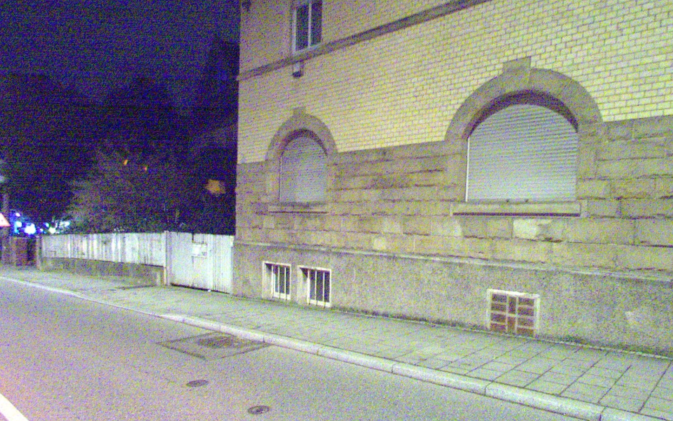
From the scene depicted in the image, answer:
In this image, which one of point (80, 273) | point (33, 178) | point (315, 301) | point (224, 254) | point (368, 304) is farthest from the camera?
point (33, 178)

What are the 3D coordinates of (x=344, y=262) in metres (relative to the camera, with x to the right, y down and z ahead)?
(0.16, 0.93, 8.47)

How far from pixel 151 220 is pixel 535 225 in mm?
12466

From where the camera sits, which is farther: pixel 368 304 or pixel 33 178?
pixel 33 178

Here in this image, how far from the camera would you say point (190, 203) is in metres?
18.3

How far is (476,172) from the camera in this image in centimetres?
697

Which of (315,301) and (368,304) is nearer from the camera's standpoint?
(368,304)

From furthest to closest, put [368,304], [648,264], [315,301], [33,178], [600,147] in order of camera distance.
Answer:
[33,178]
[315,301]
[368,304]
[600,147]
[648,264]

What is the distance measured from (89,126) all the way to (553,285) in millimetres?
31634

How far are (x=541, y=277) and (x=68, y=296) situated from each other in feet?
39.3

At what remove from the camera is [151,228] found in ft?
48.9

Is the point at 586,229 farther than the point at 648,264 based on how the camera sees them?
Yes

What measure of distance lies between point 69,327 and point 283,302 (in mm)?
3800

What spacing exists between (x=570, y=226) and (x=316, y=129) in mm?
5177

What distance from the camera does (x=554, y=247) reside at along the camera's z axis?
5.86 meters

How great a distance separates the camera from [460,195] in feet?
22.7

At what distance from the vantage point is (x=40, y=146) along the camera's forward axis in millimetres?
28528

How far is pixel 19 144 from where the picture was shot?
30332 millimetres

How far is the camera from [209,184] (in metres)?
24.0

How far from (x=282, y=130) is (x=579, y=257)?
645 cm

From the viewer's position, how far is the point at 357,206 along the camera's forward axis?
8.35 meters

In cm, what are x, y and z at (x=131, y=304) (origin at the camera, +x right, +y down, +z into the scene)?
(-453, 202, 1059)

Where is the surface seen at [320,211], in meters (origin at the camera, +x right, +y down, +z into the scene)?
(-0.31, 0.03, 9.08)
